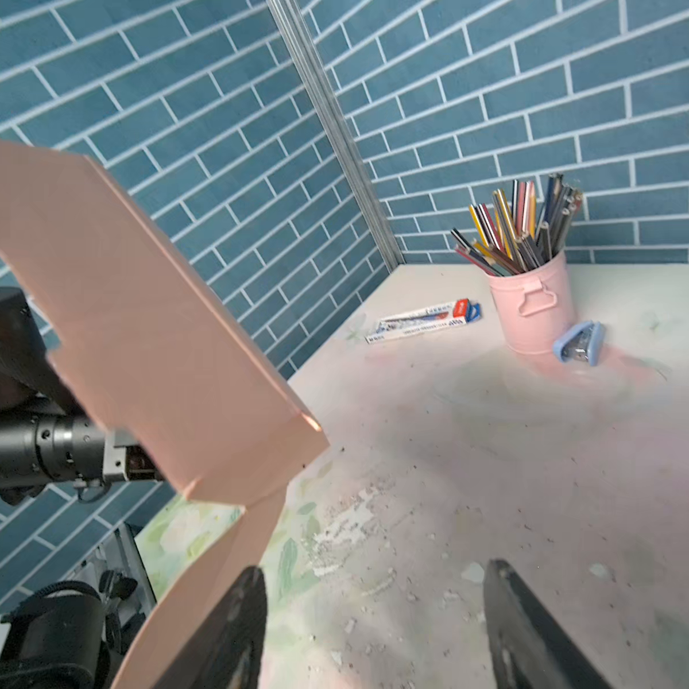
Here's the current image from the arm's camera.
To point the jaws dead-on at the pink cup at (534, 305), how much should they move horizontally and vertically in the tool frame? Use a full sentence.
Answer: To center the pink cup at (534, 305) on the tool axis, the gripper moves 201 millimetres to the right and 66 millimetres down.
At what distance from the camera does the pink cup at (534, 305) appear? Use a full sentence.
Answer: The depth of the pink cup at (534, 305) is 463 millimetres.
